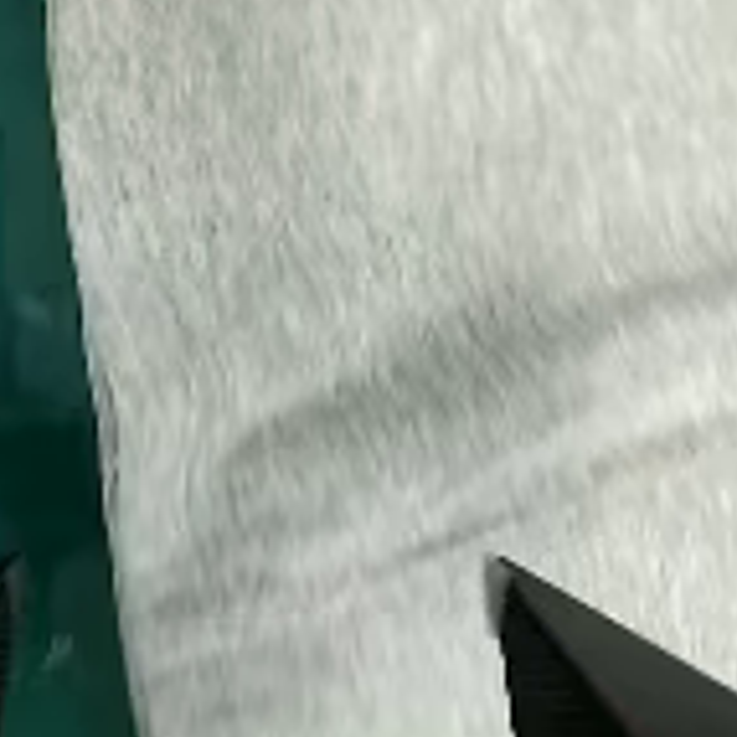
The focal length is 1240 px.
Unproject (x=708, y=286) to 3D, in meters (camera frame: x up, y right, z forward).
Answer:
(0.015, 0.063, 0.237)

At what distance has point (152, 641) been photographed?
0.697 ft

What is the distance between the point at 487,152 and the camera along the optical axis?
219 mm

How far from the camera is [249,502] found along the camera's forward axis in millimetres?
214

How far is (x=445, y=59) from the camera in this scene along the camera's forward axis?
214 mm

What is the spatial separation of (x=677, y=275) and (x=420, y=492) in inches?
2.46

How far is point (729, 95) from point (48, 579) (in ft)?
0.490

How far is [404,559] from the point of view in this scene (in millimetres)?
225

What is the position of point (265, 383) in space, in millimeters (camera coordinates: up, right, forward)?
(-3, -18, 212)

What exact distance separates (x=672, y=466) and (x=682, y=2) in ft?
0.277

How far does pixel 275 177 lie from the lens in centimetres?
20.8

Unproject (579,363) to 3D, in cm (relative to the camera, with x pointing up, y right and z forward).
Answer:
(0.1, 3.8, 23.1)

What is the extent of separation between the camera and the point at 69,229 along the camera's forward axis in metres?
0.200

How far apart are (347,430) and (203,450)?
26 millimetres

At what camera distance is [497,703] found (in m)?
0.234

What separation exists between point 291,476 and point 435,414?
2.8 cm

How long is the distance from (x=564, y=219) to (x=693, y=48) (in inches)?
1.51

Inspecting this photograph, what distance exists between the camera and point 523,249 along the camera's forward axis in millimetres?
224
